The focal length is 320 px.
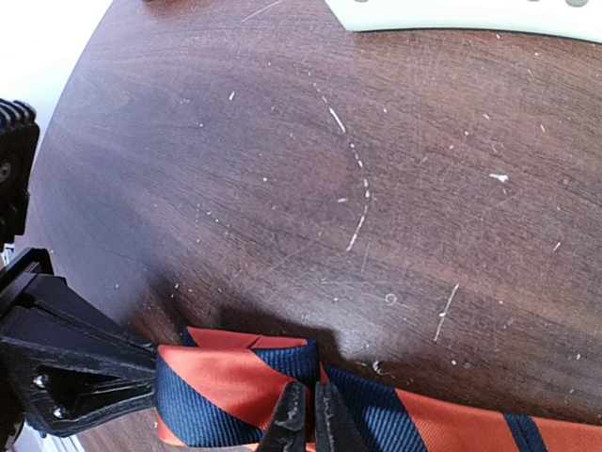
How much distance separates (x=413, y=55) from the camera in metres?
0.104

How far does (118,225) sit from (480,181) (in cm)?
18.8

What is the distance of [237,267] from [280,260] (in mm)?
20

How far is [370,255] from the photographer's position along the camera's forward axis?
100 millimetres

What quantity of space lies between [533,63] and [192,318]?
0.556ft

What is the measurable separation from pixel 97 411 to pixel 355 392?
0.360 feet

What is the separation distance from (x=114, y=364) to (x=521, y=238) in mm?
144

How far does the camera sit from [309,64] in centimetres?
12.5

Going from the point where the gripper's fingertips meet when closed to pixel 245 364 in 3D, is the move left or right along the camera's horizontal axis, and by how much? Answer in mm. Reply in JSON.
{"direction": "left", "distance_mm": 19}

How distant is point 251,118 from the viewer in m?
0.135

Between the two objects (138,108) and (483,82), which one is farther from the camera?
(138,108)

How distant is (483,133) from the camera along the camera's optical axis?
3.49 inches

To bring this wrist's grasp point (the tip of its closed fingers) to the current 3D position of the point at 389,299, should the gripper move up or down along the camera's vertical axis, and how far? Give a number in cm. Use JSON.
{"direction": "up", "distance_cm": 3.1}

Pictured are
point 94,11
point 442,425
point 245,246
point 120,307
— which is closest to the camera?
point 442,425

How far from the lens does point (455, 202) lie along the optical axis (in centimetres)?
9.0

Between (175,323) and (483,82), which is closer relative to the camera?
(483,82)

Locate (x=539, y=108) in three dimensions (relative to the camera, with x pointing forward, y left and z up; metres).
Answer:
(0.080, -0.076, 0.038)

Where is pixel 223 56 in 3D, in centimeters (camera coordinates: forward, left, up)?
(15.5, 4.5, 9.2)

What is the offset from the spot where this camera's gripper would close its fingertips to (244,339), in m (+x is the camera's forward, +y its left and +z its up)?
(0.006, 0.022, 0.017)

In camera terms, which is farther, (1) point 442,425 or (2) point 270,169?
(2) point 270,169

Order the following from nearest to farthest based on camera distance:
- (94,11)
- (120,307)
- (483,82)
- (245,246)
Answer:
(483,82) → (245,246) → (120,307) → (94,11)

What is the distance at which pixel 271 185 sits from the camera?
0.123 metres

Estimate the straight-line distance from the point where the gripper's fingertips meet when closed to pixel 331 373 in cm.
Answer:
1.0

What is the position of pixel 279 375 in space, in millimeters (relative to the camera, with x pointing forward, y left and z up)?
(88, 8, -45)

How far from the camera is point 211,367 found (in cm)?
8.8

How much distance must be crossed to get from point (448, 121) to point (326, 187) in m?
0.048

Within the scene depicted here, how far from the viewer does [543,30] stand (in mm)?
75
